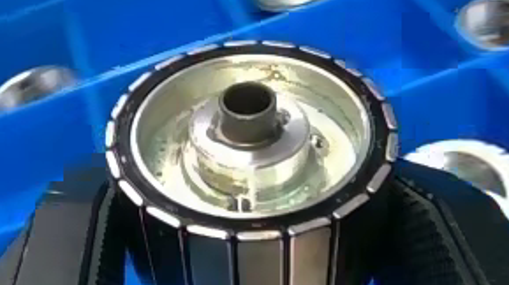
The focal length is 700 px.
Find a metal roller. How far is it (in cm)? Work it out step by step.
Position in the image: (252, 150)
Edge pixels: (118, 189), (386, 189)
Size in pixels = 386 - 118 = 268 px
Physical size ≈ 3.1 cm
Depth = focal length · physical size / size in pixels = 700 · 3.1 / 268 = 8.1 cm
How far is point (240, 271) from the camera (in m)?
0.080
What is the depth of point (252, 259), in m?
0.078
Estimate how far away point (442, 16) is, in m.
0.208
